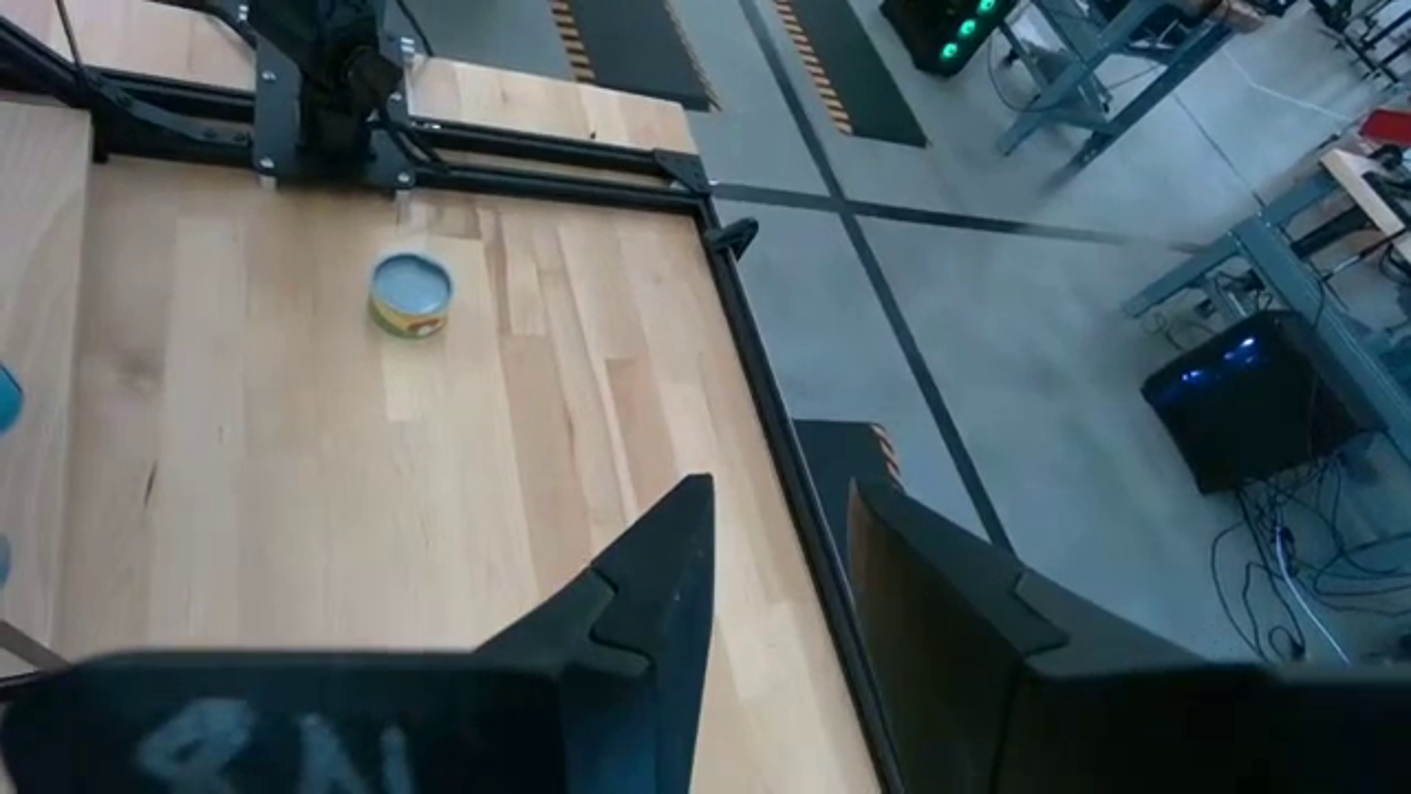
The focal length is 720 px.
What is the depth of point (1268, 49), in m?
4.940
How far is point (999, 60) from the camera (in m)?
3.768
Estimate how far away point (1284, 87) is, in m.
4.992
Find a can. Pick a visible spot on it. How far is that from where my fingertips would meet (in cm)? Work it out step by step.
Where the fingertips would meet: pixel (774, 512), depth ≈ 10.9 cm
Can: pixel (408, 301), depth ≈ 57.3 cm
Forward = object depth - fingertip depth = 57.3 - 10.9 = 46.4 cm
Right of the fingertips ≈ -24.9 cm
Down from the fingertips ≈ -9.0 cm
Distance = √(forward² + right² + down²) = √(46.4² + (-24.9)² + (-9.0)²) = 53.4 cm
